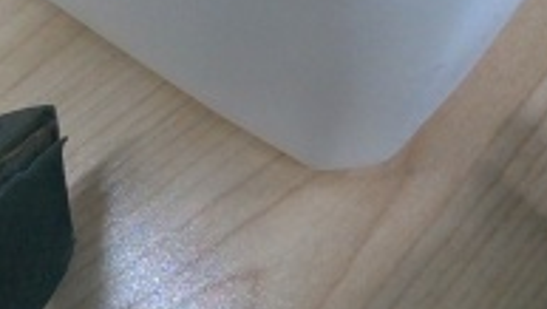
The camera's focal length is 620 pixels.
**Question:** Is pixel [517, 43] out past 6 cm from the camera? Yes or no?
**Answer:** Yes

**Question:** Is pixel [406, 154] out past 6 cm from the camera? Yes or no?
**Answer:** Yes

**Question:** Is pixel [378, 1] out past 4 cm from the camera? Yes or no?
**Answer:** Yes

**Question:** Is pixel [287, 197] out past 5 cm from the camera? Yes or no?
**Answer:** Yes

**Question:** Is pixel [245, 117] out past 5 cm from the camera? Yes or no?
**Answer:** Yes

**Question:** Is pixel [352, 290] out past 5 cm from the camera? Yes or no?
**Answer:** Yes

